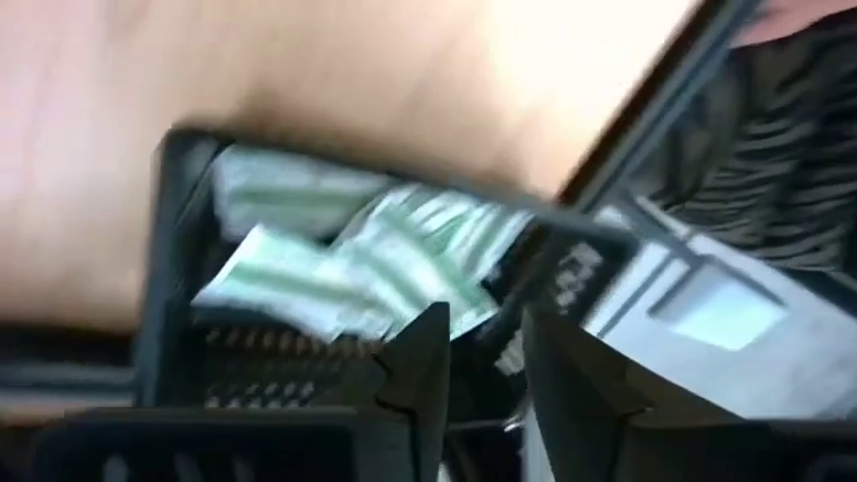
distance, fingertips to the black basket at (233, 360):
12cm
distance, fingertips to the white packet at (287, 192):
8cm
